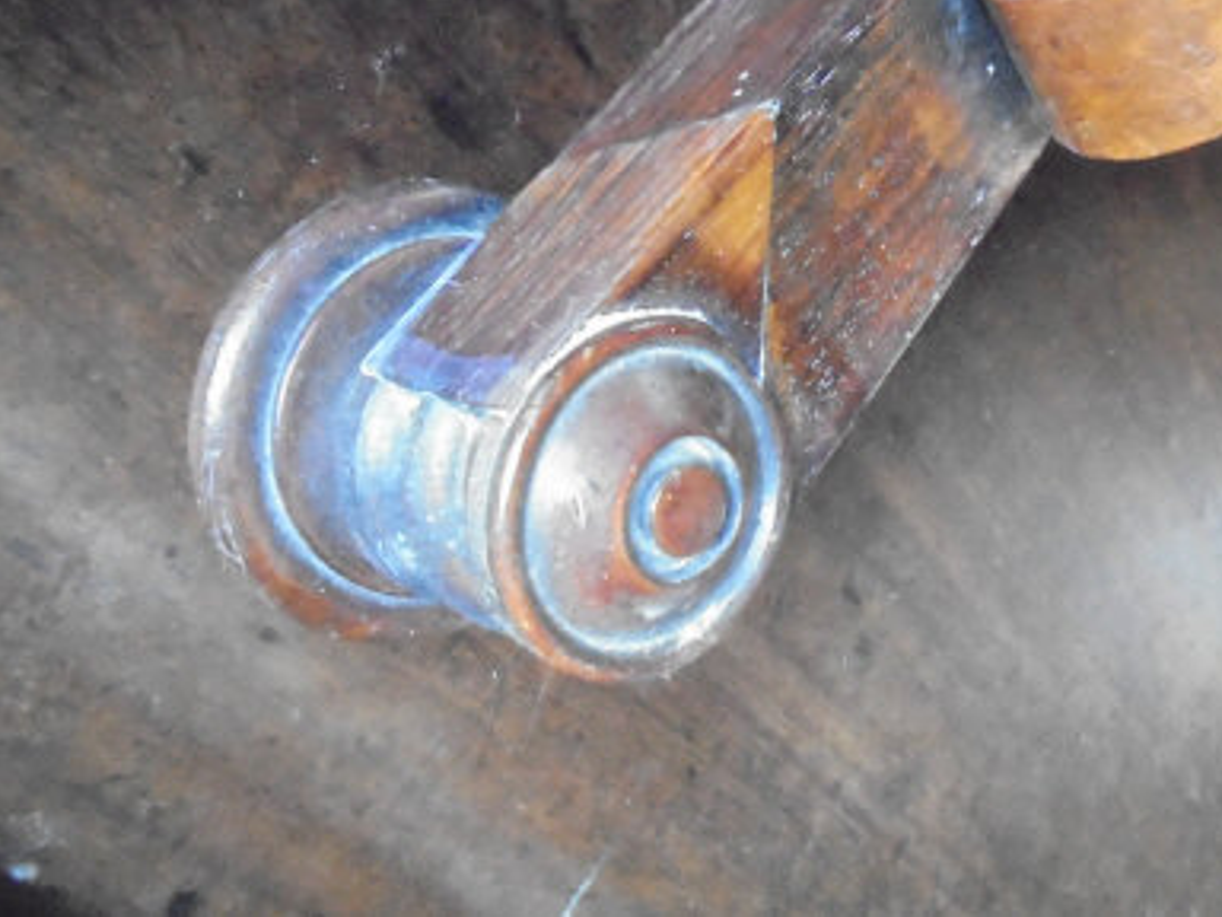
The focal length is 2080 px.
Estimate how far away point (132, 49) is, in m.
0.39
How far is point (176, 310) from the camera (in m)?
0.40
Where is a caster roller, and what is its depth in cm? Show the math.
Location: (478, 485)
Endpoints: (205, 358), (765, 555)
Span in pixels = √((765 - 205)² + (555 - 358)²) = 594 px
Physical span ≈ 9.9 cm
Distance from the camera = focal length · physical span / span in pixels = 2080 · 9.9 / 594 = 34.7 cm
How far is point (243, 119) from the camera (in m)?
0.40
